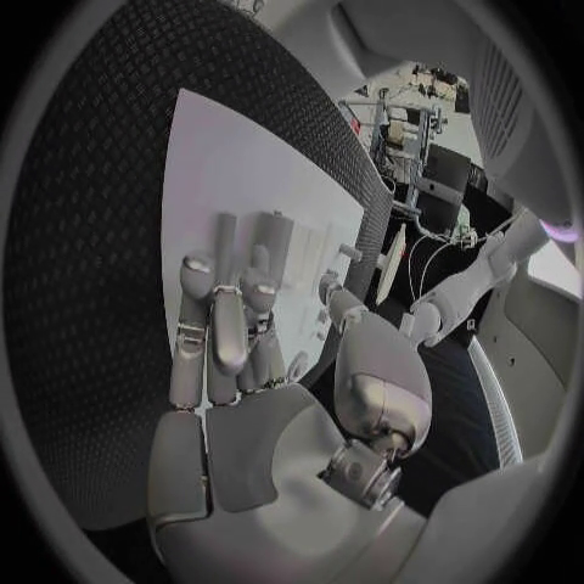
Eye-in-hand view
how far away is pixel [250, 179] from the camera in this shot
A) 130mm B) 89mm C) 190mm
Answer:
A)
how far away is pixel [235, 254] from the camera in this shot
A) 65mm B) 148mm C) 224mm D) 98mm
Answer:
B)
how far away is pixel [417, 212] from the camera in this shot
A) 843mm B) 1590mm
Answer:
A)
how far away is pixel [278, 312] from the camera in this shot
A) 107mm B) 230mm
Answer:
B)
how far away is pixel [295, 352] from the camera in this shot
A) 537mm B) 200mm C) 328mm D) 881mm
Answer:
C)
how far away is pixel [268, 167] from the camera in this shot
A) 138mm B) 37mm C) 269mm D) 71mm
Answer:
A)
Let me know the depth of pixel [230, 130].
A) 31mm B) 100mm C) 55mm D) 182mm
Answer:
B)
